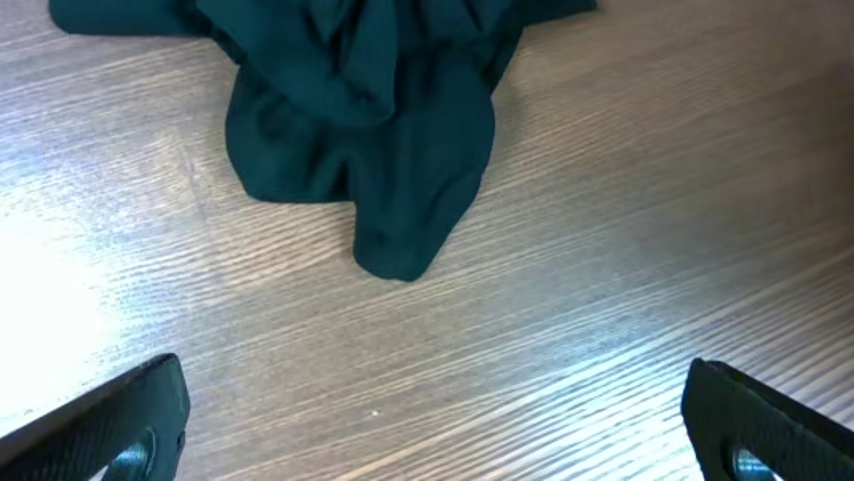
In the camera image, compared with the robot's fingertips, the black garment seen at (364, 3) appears higher.
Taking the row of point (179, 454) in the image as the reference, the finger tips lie above it.
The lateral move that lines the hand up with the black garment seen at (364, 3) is 4.1 cm left.
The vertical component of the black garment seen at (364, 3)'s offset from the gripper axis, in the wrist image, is 5.0 cm up.
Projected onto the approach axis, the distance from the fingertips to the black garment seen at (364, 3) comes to 19.5 cm.
